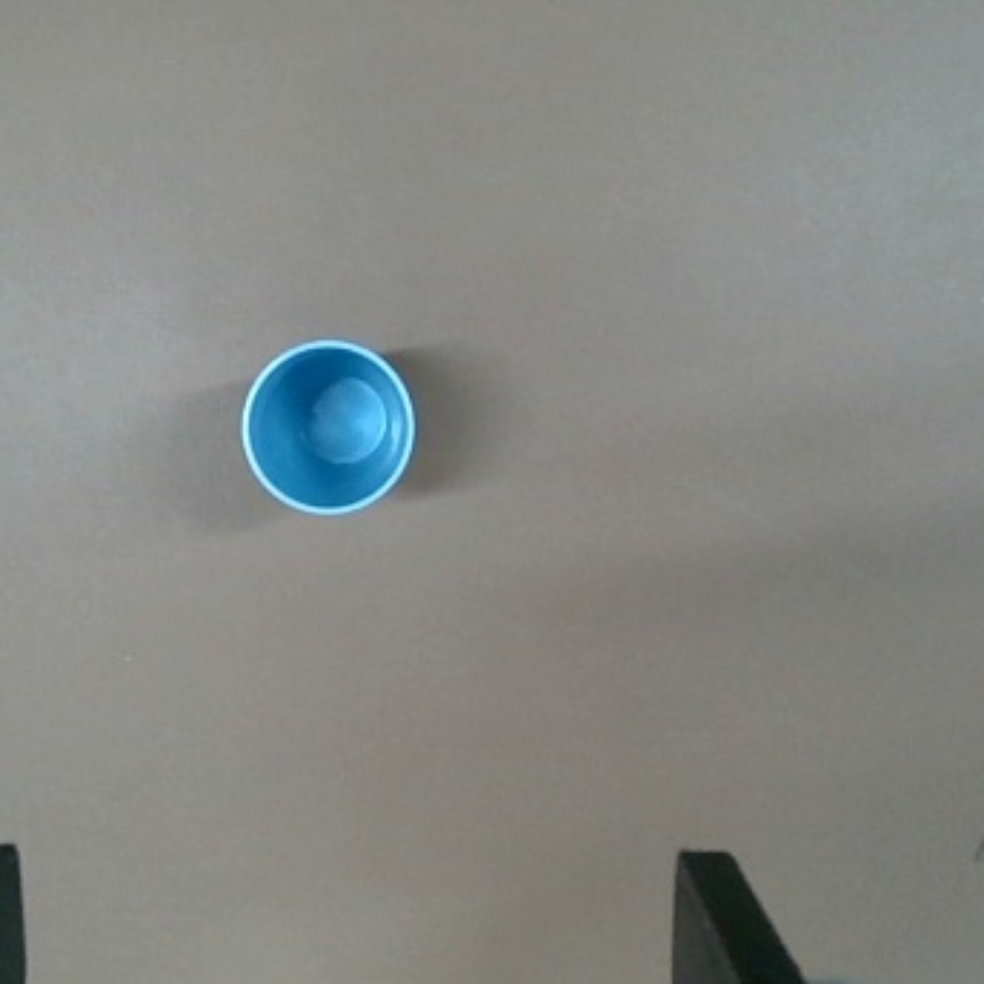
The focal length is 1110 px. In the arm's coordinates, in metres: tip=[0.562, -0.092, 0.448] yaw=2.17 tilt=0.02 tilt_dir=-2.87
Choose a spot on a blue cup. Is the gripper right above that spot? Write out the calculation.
Blue cup: at (330, 416)
Where the gripper would land: (394, 559)
Error right in the image ~ -0.033 m
Error up in the image ~ 0.079 m
Image right, in the arm's axes = (cos(yaw), sin(yaw)) = (cos(2.17), sin(2.17)) = (-0.564, 0.826)
Image up, in the arm's axes = (-sin(yaw), cos(yaw)) = (-0.826, -0.564)
Move = error right * image right + error up * image up = -0.033 * (-0.564, 0.826) + 0.079 * (-0.826, -0.564) = (-0.047, -0.072) m
Goal = tip + move = (0.562, -0.092) + (-0.047, -0.072) = (0.515, -0.164) m
Length of the move = sqrt((-0.047)**2 + (-0.072)**2) = 0.086 m
Lined up (within 0.02 m)? 0.086 >= 0.02, so no
